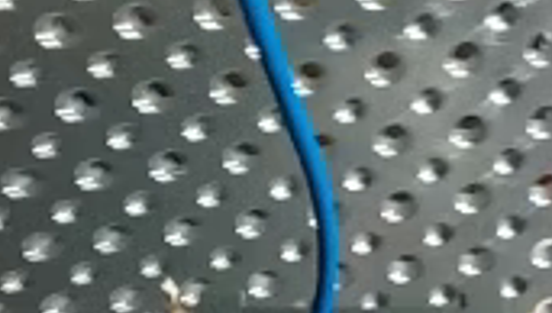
Which object has the greater depth, pixel (447, 301) or pixel (531, 4)? Format: JSON
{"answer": "pixel (447, 301)"}
Is pixel (379, 191) nearer than 40 cm to the camera or not? Format: JSON
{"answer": true}
Range to pixel (8, 82) (cm)? Format: JSON
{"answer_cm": 25.5}
What is the distance between the camera and pixel (495, 217) (cm)? Format: JSON
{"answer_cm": 26.3}
